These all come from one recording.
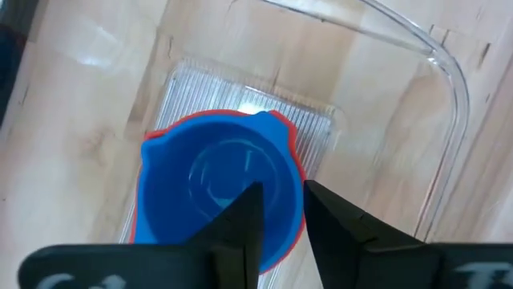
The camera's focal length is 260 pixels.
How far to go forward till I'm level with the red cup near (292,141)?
1.8 cm
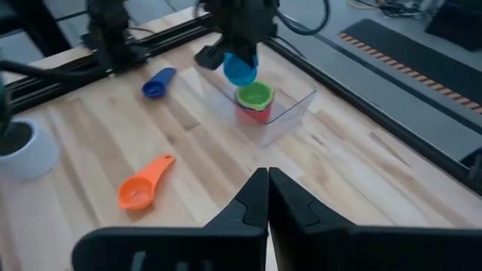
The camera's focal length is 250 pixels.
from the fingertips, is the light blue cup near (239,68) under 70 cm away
yes
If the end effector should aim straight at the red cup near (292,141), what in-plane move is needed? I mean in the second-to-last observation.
0.5 cm right, then 1.6 cm up
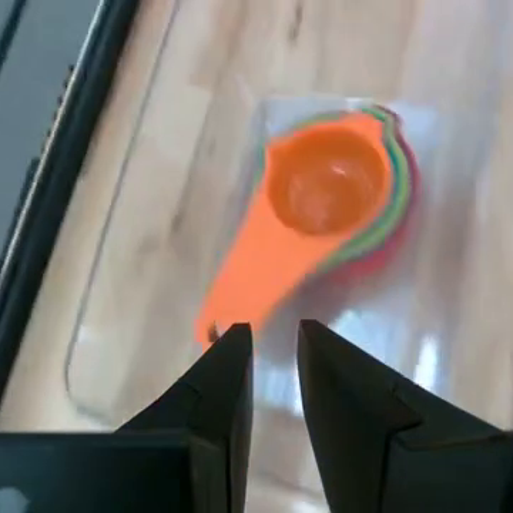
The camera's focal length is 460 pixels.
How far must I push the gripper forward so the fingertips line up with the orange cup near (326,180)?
13.4 cm
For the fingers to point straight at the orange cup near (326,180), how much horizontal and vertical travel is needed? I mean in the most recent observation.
3.8 cm right, then 1.5 cm up
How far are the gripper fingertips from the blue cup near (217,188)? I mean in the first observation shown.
6.7 cm
